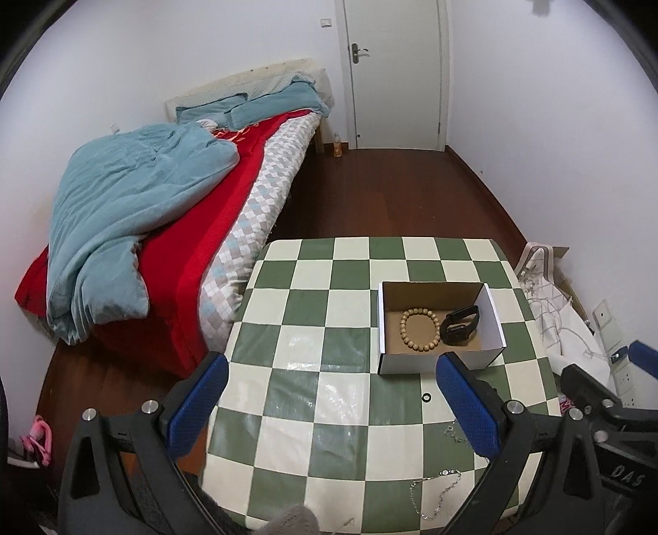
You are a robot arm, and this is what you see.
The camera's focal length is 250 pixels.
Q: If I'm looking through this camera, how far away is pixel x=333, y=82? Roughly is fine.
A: 168 cm.
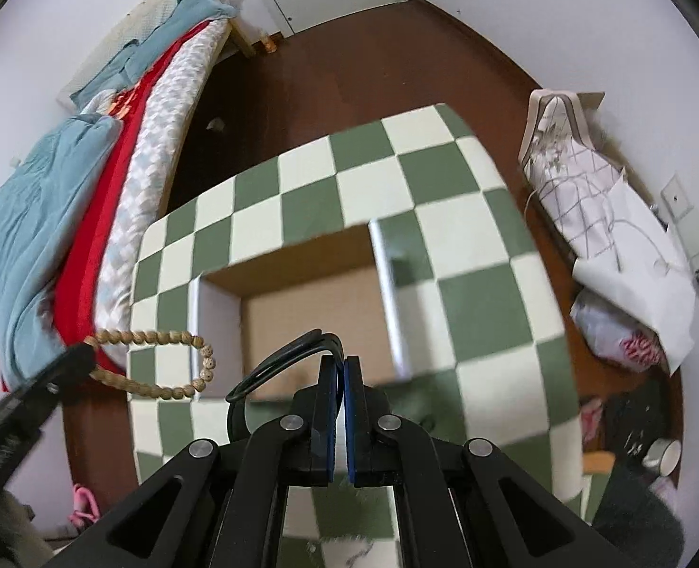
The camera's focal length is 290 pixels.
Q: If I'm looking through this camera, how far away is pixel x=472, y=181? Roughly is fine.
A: 28 cm.
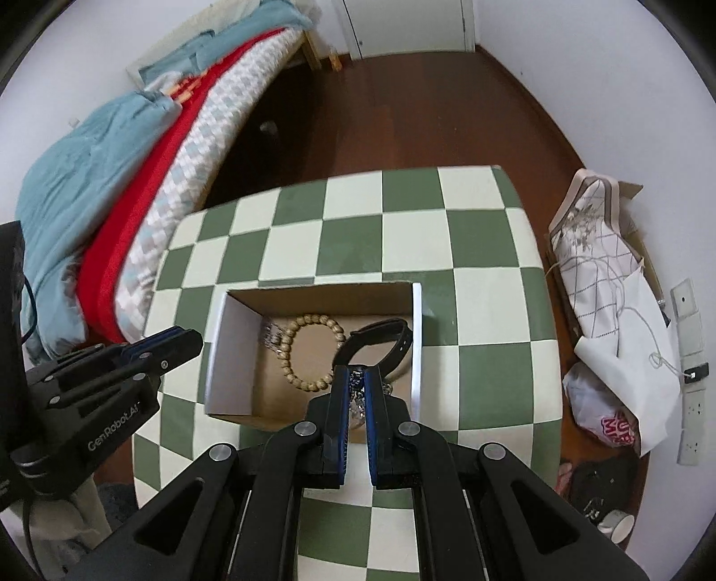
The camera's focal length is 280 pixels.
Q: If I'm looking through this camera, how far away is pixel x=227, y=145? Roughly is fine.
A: 61 cm.
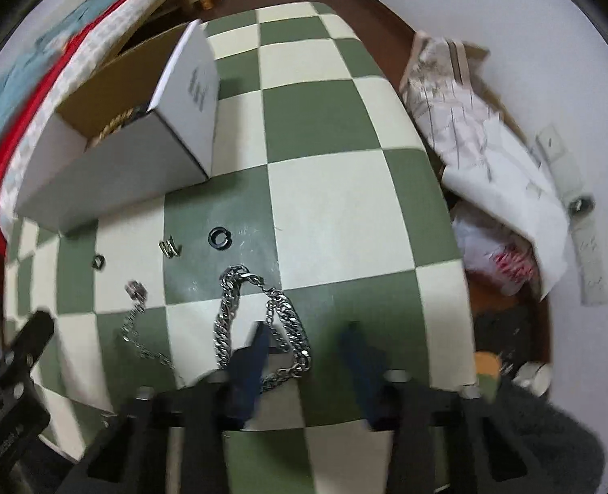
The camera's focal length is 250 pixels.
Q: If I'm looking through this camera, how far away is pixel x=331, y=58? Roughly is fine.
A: 18 cm.
